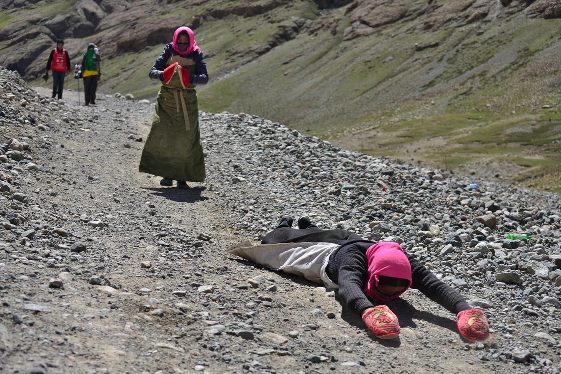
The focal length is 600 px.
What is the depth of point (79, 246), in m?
5.62
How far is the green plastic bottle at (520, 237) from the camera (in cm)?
862.5
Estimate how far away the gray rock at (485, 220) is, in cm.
946.9
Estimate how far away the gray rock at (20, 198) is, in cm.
687.5
